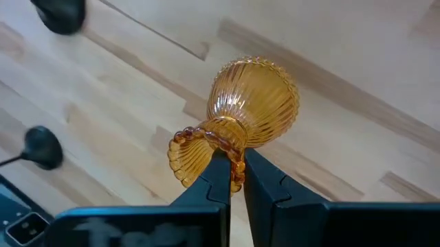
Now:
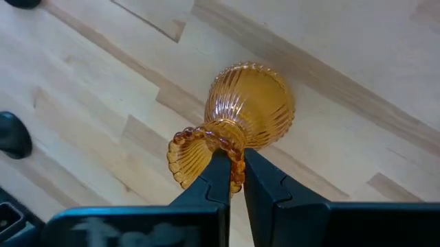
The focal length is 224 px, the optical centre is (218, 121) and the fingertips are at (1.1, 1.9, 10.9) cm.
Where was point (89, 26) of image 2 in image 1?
[125, 49]
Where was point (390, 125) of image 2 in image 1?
[397, 127]
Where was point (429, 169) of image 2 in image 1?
[438, 167]
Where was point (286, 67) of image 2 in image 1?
[296, 75]
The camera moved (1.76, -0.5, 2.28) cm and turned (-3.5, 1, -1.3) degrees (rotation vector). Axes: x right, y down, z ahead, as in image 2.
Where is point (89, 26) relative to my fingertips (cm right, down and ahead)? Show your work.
In image 1: (125, 49)
Lens distortion: small
Without the rotation = (125, 49) rotated by (3.5, -1, 1.3) degrees = (120, 31)
Shift in x = 120 − 89 = 31 px
Pixels from centre = 120 − 218 = -98 px
Depth = (focal length × move right − pixels from centre × move ahead) / shift = (224 × 1.76 − (-98) × 2.28) / 31 = (394.24 − (-223.44)) / 31 = 617.68 / 31 = 19.9 cm
Right of the camera ≈ -11.6 cm
Down from the camera ≈ -8.6 cm
Offset = (right, down, depth) − fingertips = (-11.6, -8.6, 19.9) − (1.1, 1.9, 10.9) = (-12.7, -10.5, 9.0) cm
If I closed now, would that point be between the fingertips? no
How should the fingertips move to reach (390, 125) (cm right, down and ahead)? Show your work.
In image 1: (397, 127)
Lens distortion: small
Without the rotation = (397, 127) rotated by (3.5, -1, 1.3) degrees = (391, 117)
Shift in y = 117 − 125 = -8 px, too small to triangulate
Depth by eye ≈ 15.2 cm
Right of the camera = (x − centre x) × depth / focal length = (390 − 218) × 15.2 / 224 = 11.7 cm
Down from the camera = (y − centre y) × depth / focal length = (125 − 121) × 15.2 / 224 = 0.3 cm
Offset = (right, down, depth) − fingertips = (11.7, 0.3, 15.2) − (1.1, 1.9, 10.9) = (10.6, -1.6, 4.3) cm
If I closed now, would that point be between the fingertips? no
